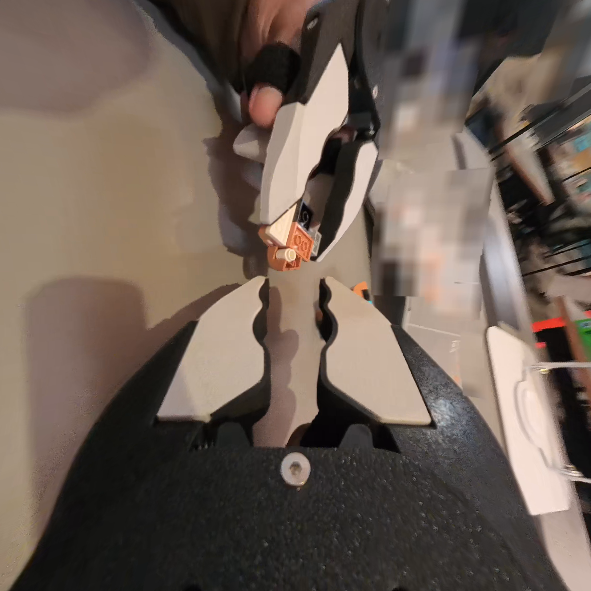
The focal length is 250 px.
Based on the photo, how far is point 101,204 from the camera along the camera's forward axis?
0.477ft

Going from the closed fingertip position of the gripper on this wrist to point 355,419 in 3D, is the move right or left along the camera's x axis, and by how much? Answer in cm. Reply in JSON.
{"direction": "right", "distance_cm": 1.7}

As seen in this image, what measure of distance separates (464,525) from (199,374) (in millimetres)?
67

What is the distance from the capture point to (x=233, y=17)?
0.167 metres

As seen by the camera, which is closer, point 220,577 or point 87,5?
point 220,577

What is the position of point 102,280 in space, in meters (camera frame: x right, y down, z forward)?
(-0.105, -0.008, 0.135)

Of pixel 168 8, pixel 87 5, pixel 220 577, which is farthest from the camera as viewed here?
pixel 168 8

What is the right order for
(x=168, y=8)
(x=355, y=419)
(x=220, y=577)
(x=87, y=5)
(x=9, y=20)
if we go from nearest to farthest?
(x=220, y=577) < (x=355, y=419) < (x=9, y=20) < (x=87, y=5) < (x=168, y=8)

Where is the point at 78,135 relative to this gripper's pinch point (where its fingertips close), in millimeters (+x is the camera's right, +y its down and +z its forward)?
(-130, -88, 5)

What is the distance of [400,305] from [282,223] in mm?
184

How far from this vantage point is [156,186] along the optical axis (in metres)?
0.166

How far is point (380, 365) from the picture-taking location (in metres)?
0.078

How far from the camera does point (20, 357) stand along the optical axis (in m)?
0.110

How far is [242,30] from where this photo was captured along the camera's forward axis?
0.564 feet

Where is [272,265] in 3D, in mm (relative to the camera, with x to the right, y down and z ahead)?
(-14, -18, 149)

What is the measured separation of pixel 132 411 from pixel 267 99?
0.473 ft

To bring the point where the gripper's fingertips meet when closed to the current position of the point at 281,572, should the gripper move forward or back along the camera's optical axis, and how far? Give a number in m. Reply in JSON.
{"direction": "back", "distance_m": 0.106}

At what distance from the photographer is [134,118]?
17.1 cm

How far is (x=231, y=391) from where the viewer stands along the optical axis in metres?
0.069

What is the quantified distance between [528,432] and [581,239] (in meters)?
3.887

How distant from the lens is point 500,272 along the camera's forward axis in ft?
1.544

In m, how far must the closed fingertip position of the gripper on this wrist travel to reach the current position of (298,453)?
0.101

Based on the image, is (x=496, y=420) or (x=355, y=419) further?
(x=496, y=420)

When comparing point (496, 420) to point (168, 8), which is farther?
point (496, 420)

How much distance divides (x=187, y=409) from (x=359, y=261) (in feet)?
0.734

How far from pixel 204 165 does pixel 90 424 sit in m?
0.179

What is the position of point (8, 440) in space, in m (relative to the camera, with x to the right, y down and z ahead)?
(-0.117, 0.059, 0.102)
